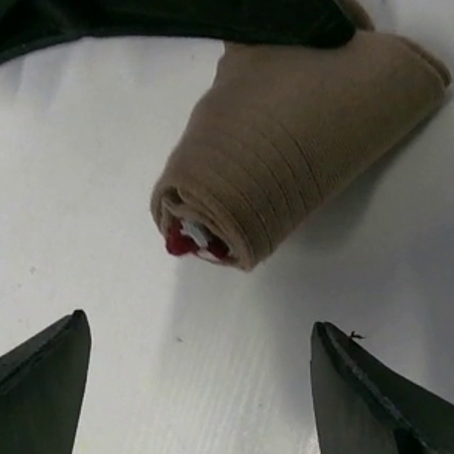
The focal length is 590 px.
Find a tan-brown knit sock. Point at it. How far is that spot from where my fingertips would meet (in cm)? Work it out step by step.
Where the fingertips would meet: at (199, 332), depth ~ 14.9 cm
Tan-brown knit sock: at (292, 120), depth ~ 15.6 cm
Ahead = object depth - fingertip depth = 15.6 - 14.9 = 0.7 cm
Right of the fingertips ~ 2.5 cm
Down from the fingertips ~ -5.6 cm
Total distance = sqrt(ahead**2 + right**2 + down**2) = sqrt(0.7**2 + 2.5**2 + (-5.6)**2) = 6.2 cm
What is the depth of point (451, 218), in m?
0.182
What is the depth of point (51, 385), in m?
0.117
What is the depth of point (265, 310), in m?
0.208
